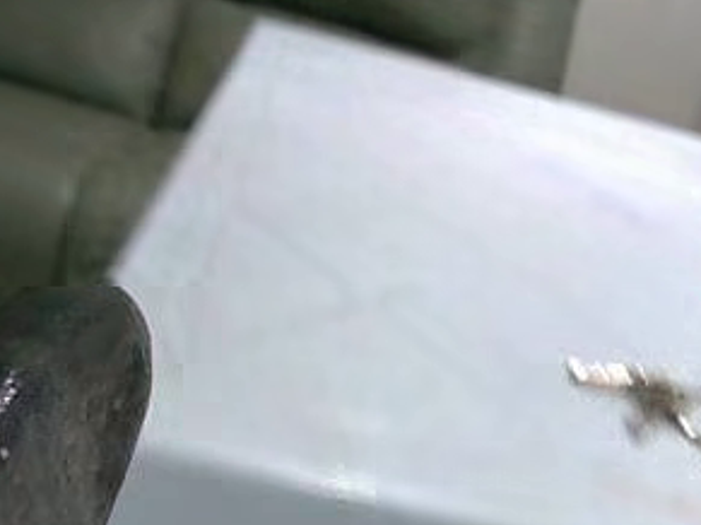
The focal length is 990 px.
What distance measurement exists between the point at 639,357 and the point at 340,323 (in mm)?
144

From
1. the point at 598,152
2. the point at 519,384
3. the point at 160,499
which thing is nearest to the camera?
the point at 160,499

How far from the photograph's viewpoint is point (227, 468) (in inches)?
11.18

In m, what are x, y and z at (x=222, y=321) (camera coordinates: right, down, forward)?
(-0.047, 0.022, 0.366)

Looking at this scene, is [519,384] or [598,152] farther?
[598,152]

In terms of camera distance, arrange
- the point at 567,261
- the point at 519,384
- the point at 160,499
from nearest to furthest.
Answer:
the point at 160,499 → the point at 519,384 → the point at 567,261

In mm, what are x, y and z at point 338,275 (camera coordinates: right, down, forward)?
(-5, 6, 436)

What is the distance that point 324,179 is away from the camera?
565 mm

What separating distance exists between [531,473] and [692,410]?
112 mm

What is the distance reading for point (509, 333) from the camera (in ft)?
1.399

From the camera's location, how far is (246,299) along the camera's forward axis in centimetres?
38.8

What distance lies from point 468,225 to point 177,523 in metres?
0.310

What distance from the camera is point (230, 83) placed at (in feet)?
2.305

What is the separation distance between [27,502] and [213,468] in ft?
0.709

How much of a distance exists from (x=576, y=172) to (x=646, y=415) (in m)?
0.376

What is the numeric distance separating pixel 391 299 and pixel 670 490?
0.144 meters

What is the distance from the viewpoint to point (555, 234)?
58.6 centimetres

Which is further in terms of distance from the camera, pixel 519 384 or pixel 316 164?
pixel 316 164

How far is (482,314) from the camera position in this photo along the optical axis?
0.439 m

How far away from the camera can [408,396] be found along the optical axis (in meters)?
0.351

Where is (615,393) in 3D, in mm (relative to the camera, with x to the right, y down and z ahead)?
(108, 54, 398)

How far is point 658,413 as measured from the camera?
1.280ft
